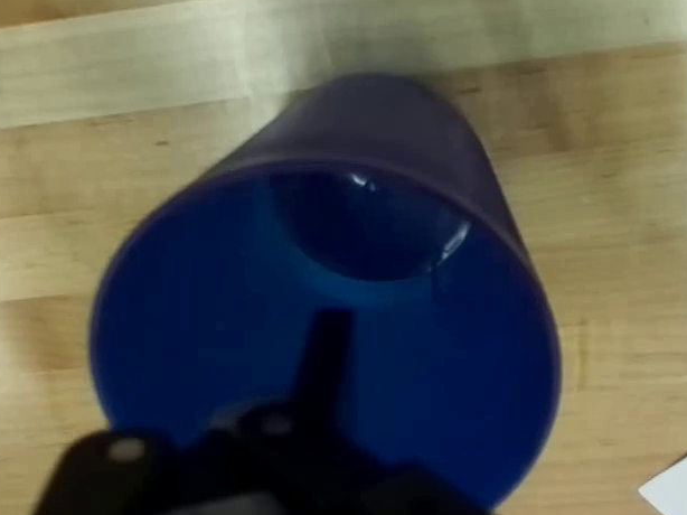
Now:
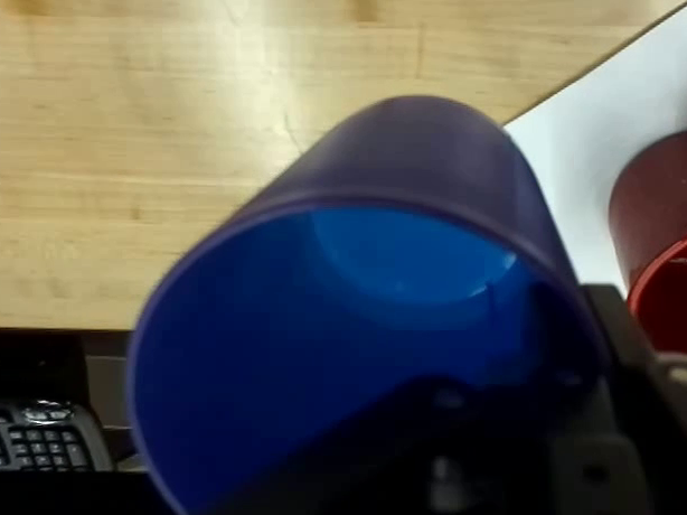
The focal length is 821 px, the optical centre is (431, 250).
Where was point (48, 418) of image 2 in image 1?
out of view
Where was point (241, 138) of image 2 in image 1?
hidden
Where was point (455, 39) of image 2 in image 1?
[632, 333]
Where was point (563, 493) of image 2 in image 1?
on the gripper
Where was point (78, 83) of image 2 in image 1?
hidden
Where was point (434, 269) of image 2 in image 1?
out of view
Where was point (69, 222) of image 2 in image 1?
out of view
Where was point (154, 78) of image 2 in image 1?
hidden
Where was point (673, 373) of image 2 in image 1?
on the gripper
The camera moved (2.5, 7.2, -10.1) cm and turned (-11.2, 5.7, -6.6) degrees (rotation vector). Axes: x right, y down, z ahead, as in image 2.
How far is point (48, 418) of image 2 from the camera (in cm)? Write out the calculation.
Match in image 1: out of view, so can't triangulate
Estimated depth ≈ 87.5 cm
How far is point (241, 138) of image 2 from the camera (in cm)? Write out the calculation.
Match in image 1: hidden, so can't triangulate
Estimated depth ≈ 37.9 cm
